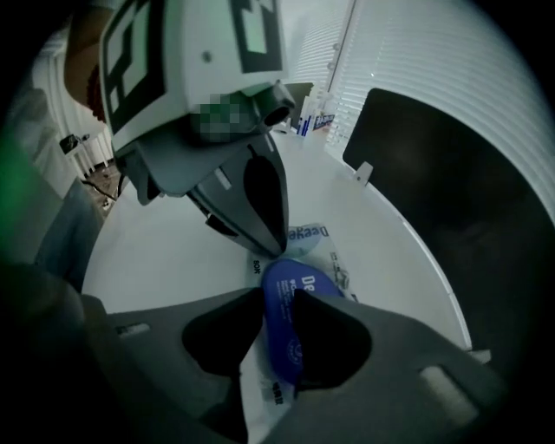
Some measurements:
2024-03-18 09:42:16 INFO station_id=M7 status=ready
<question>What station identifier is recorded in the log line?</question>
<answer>The recorded station identifier is M7.</answer>
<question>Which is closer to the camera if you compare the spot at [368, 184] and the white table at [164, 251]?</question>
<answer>white table at [164, 251]</answer>
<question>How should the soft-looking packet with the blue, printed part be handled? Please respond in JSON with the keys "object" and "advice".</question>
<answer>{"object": "packet with a blue printed part", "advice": "Grip it gently and avoid squeezing hard, so that the packaging is not crushed or torn."}</answer>
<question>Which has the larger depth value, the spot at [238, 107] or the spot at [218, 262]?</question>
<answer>spot at [218, 262]</answer>
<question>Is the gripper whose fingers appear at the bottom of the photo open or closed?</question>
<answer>Partly open, around the blue object</answer>
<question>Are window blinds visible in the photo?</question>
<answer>Yes, white window blinds are visible in the background.</answer>
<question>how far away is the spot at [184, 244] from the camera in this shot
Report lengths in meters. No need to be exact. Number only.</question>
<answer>0.13</answer>
